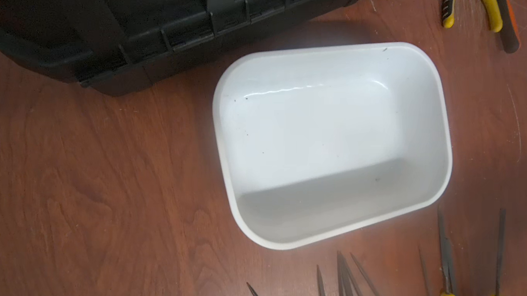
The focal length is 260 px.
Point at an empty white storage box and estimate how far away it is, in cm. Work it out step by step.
Pixel: (327, 227)
Opposite edges: (316, 48), (351, 230)
Size in pixels = √((351 − 316)² + (230 − 48)²) = 185 px
Actual size ≈ 16.4 cm
Depth = focal length × actual size / size in pixels = 260 × 16.4 / 185 = 23.0 cm
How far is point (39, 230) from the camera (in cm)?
23.1
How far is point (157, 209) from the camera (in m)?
0.259
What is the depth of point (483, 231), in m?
0.388
